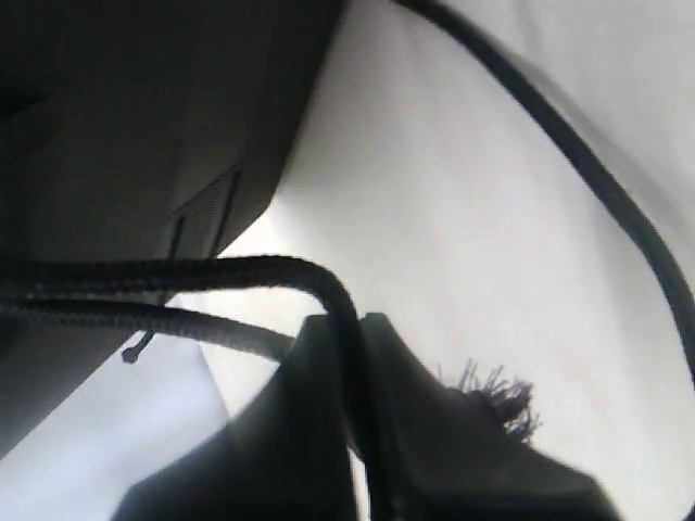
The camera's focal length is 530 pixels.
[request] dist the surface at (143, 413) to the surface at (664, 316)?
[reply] 43.4cm
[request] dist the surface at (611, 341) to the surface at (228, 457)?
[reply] 18.1cm
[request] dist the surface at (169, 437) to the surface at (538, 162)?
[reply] 43.4cm
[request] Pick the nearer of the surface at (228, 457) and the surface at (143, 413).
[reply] It's the surface at (228, 457).
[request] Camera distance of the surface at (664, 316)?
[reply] 18.6cm from the camera.
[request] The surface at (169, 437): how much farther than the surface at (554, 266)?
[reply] My estimate is 28.6cm.
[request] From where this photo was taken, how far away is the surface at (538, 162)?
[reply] I'd estimate 19.6cm.
